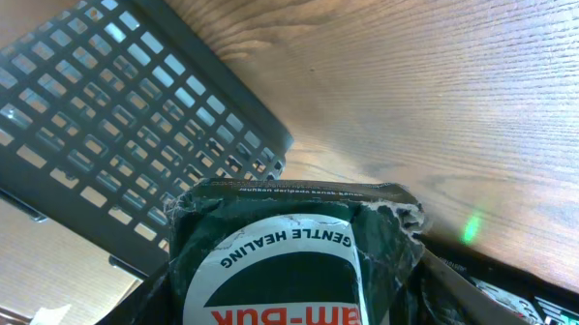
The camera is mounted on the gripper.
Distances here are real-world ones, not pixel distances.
[INFO] the spot at (x=299, y=100) distance from the spot at (x=362, y=40): 6 in
[INFO] the spot at (x=63, y=149) distance from the spot at (x=288, y=16): 11 in
[INFO] the spot at (x=63, y=149) depth from viewpoint: 13 in
